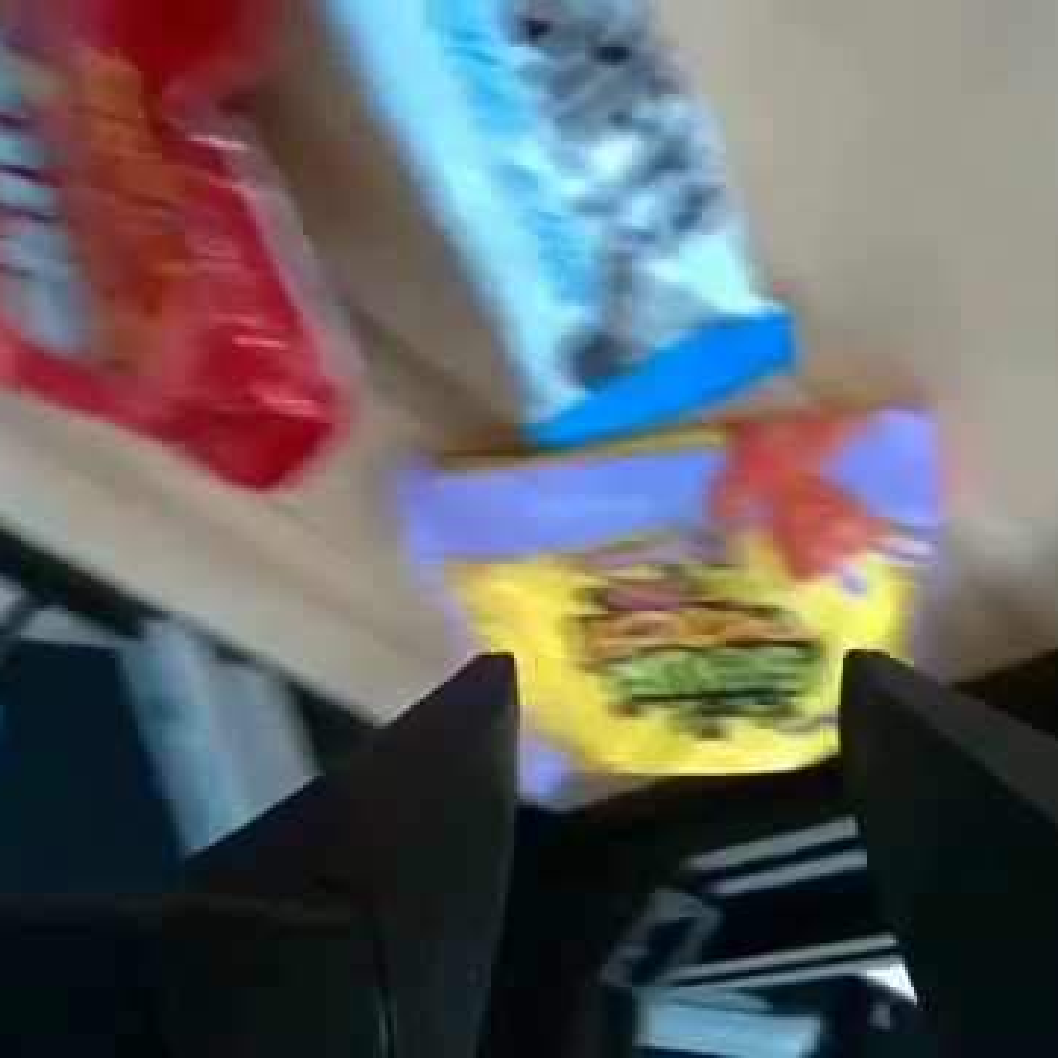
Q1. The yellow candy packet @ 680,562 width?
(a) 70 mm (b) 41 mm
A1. (a) 70 mm

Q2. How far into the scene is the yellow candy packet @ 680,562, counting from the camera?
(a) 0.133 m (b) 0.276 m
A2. (a) 0.133 m

